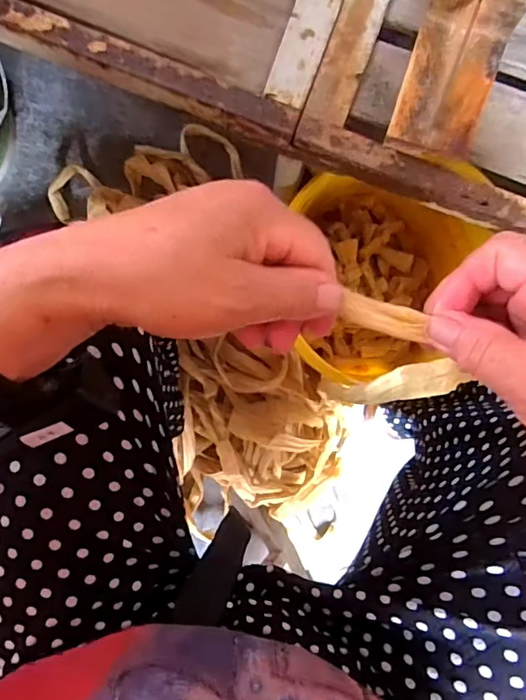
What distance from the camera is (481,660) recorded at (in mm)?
335

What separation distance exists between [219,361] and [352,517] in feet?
1.087

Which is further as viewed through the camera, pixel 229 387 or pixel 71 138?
pixel 71 138

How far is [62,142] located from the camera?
0.780 meters

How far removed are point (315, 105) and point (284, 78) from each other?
31 mm

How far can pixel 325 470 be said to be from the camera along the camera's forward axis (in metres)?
0.732

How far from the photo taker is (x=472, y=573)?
35.3 centimetres

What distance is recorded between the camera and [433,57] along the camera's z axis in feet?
1.320

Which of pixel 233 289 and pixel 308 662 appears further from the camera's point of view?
pixel 308 662

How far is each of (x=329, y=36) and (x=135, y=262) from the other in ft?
1.054

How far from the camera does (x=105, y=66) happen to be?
0.420 meters

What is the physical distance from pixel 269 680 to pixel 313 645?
9.0 cm

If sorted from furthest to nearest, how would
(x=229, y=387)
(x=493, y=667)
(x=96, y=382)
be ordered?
(x=229, y=387) > (x=493, y=667) > (x=96, y=382)

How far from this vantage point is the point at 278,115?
417mm

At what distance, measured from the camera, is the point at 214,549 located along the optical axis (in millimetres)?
395

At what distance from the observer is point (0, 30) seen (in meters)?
0.415

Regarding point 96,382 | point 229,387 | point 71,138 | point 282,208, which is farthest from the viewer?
point 71,138

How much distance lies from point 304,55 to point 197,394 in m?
0.440

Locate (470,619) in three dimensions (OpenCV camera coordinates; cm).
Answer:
(13.8, 17.9, 33.7)

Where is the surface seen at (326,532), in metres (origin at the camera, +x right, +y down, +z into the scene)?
(0.097, 0.281, 0.784)

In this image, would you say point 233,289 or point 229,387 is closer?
point 233,289

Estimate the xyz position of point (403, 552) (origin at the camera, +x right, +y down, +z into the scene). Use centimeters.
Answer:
(10.9, 15.9, 40.1)

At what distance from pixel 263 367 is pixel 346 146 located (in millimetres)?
317
